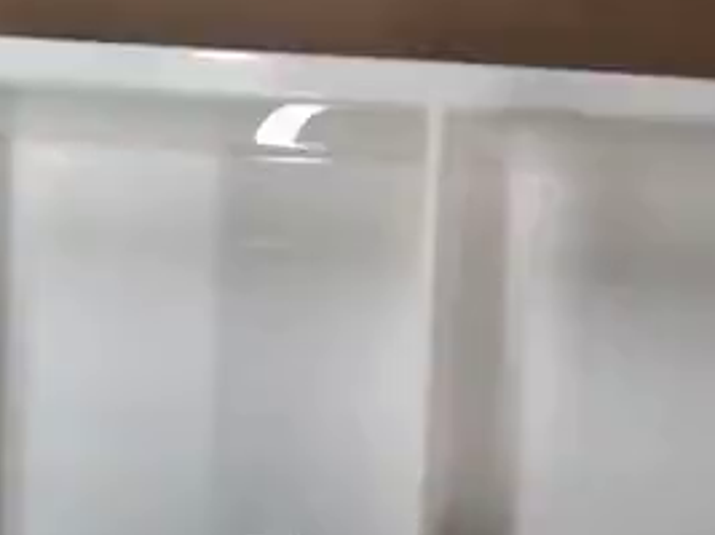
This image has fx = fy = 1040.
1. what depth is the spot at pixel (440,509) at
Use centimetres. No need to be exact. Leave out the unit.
17
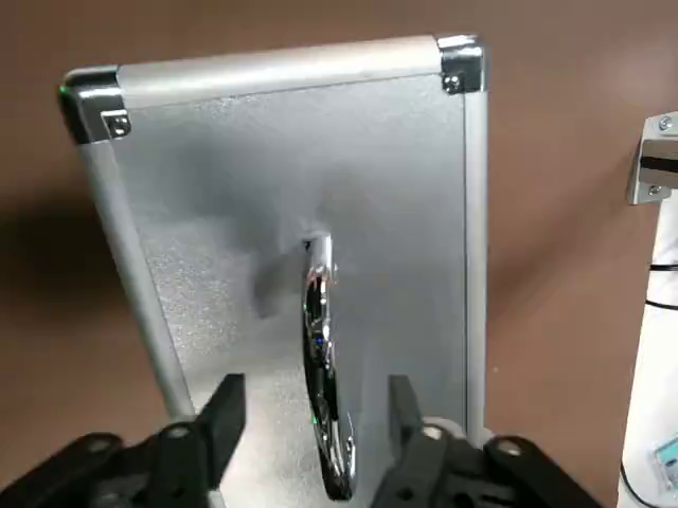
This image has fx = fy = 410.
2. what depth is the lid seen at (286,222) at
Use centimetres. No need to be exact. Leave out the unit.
16
